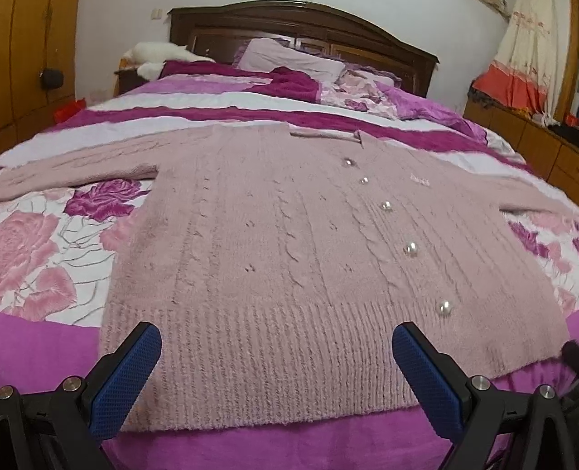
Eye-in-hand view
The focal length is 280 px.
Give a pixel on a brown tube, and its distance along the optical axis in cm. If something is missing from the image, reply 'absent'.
absent
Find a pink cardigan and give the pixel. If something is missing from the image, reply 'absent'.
x=277, y=230
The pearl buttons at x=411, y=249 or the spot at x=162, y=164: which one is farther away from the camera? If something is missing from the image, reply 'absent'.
The spot at x=162, y=164.
